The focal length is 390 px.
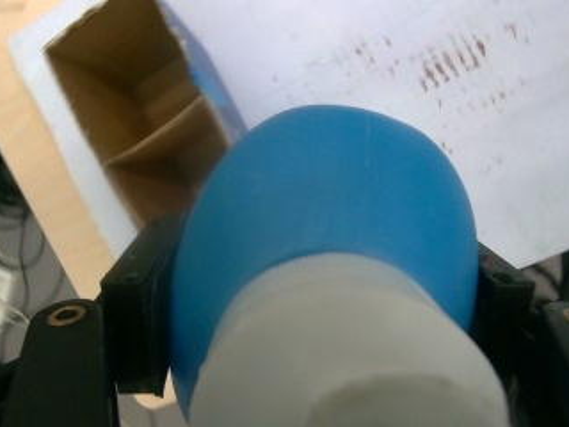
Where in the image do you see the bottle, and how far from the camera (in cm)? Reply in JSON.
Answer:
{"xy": [326, 232], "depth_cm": 6.7}

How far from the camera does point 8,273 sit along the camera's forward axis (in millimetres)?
1221

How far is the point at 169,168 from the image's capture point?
0.427 metres

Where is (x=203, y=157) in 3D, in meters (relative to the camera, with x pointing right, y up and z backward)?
(-0.096, 0.066, -0.449)

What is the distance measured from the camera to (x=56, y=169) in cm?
48.0

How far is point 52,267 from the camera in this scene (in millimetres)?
1213

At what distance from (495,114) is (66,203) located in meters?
0.522

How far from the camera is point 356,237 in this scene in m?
0.068

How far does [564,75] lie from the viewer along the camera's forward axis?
16.38 inches

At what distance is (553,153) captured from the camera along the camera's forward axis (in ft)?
1.405

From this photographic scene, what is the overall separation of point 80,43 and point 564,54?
466 mm

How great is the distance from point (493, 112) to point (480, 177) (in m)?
0.069

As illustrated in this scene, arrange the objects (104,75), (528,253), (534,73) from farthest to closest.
(528,253)
(534,73)
(104,75)

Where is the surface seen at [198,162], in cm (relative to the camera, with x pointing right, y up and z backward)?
(-10.2, 6.0, -45.0)

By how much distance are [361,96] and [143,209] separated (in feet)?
0.868

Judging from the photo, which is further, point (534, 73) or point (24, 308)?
point (24, 308)

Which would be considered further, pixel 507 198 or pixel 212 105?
pixel 507 198

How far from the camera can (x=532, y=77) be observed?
41.8 centimetres
